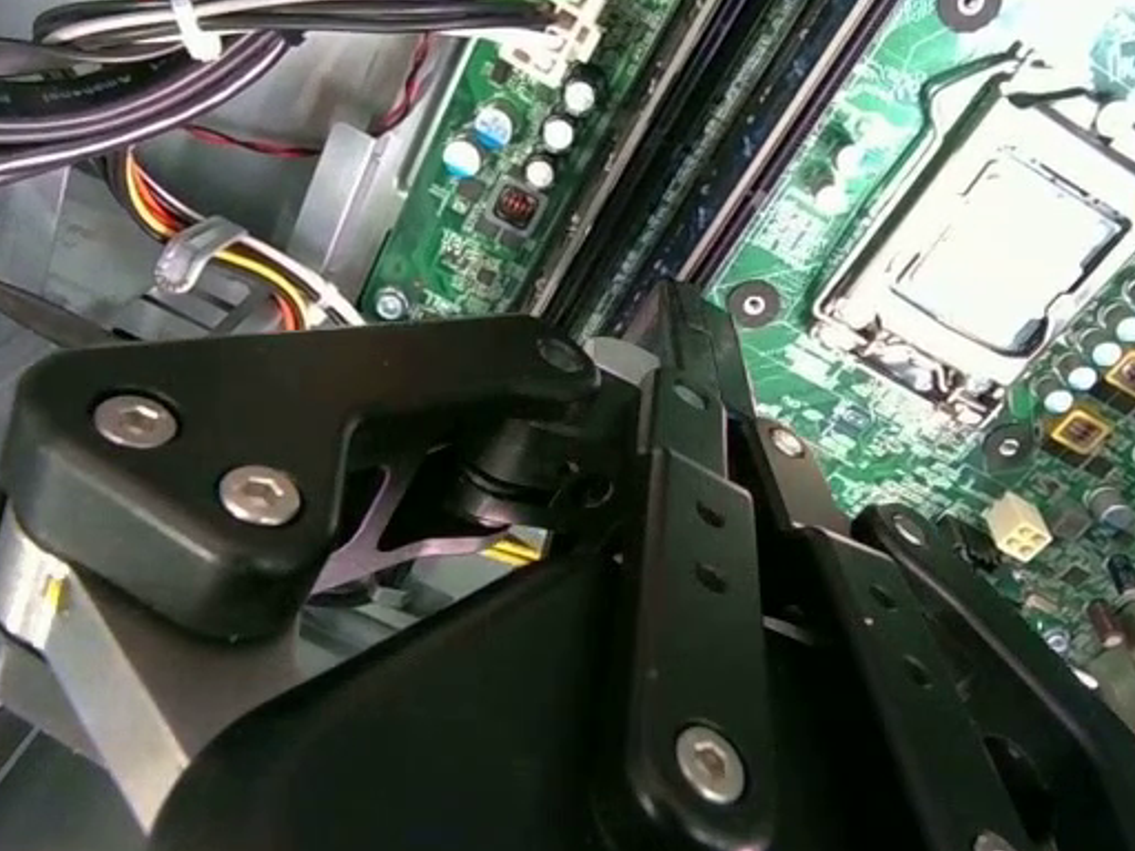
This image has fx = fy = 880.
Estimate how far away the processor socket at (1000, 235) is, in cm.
18.8
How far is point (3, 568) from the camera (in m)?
0.08
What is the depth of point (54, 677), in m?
0.08
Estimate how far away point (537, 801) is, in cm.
6.2
